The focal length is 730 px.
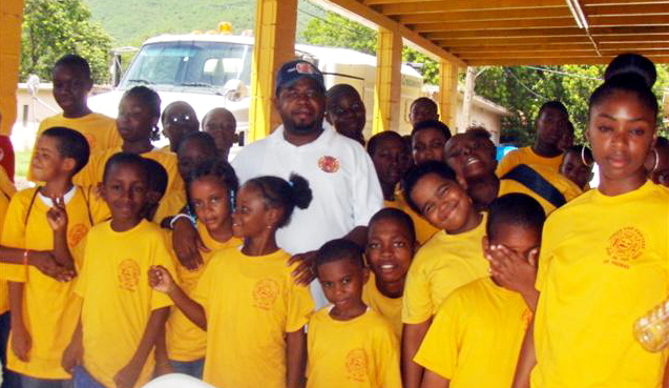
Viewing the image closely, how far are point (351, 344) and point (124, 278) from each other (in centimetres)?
94

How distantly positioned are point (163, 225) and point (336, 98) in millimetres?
1737

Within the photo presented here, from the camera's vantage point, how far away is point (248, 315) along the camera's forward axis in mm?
2758

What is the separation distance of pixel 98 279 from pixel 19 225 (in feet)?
1.63

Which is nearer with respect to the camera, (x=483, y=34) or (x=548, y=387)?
(x=548, y=387)

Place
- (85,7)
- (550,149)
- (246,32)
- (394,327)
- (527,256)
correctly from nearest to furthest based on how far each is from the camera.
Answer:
(527,256) → (394,327) → (550,149) → (246,32) → (85,7)

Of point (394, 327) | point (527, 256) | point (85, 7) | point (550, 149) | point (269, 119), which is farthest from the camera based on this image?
point (85, 7)

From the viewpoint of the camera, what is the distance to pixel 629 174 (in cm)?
195

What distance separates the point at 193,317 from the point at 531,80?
29.6 metres

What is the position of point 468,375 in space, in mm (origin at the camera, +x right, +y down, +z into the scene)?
(435, 588, 2355)

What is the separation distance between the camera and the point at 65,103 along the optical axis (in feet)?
12.6

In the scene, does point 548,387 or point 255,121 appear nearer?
point 548,387

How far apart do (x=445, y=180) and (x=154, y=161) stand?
138cm

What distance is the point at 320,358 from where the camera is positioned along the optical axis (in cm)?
273

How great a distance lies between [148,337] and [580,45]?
990 centimetres

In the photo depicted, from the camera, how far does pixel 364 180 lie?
10.5 feet

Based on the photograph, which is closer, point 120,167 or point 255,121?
point 120,167

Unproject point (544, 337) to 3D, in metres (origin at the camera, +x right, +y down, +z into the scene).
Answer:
(0.59, 0.40, 2.04)

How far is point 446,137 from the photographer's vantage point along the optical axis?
13.6ft

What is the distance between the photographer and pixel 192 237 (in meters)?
3.01

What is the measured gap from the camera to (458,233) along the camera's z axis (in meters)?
2.66

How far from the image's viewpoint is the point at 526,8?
885 centimetres

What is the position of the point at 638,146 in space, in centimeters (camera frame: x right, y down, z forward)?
(81, -13, 194)
